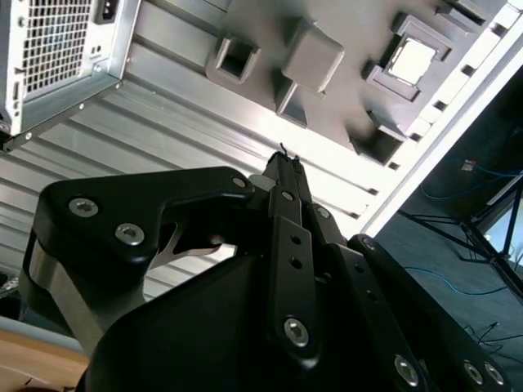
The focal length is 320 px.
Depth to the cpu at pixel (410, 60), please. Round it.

30 cm

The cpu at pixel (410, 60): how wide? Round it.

3 cm

